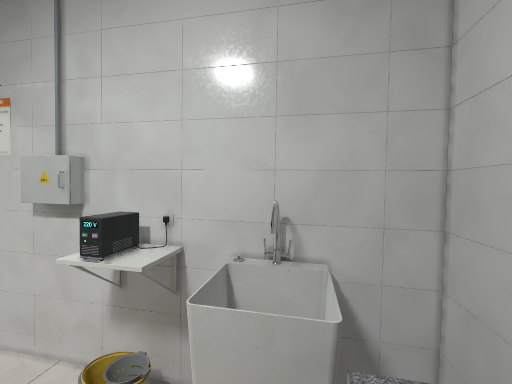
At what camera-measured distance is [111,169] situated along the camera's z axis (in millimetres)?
1633

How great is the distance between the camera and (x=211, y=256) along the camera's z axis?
150.2 centimetres

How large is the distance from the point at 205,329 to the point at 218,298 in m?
0.336

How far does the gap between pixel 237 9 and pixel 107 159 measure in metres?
1.253

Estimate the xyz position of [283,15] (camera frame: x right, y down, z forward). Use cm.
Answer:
(15.6, -100.0, 137.5)

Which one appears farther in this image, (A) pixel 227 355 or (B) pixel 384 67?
(B) pixel 384 67

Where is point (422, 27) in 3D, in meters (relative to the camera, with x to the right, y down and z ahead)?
(0.848, -0.838, 1.236)

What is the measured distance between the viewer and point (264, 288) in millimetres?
1311

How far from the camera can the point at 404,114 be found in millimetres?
1263

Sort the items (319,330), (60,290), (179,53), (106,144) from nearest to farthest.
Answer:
(319,330) < (179,53) < (106,144) < (60,290)

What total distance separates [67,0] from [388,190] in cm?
241.9

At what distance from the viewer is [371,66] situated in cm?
129.0

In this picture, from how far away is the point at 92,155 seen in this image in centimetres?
165.9

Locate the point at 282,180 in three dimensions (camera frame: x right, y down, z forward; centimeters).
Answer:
(15.3, -6.6, 140.1)

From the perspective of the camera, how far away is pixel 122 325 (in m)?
1.646

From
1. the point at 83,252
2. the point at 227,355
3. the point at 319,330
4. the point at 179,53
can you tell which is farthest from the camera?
the point at 179,53

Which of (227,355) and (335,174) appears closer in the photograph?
(227,355)

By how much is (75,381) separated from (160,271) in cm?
90.6

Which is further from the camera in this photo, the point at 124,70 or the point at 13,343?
the point at 13,343

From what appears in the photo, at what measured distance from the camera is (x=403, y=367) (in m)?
1.296

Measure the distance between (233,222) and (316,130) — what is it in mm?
718

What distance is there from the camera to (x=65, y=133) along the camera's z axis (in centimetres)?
170.0

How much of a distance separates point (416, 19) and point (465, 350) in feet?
5.210
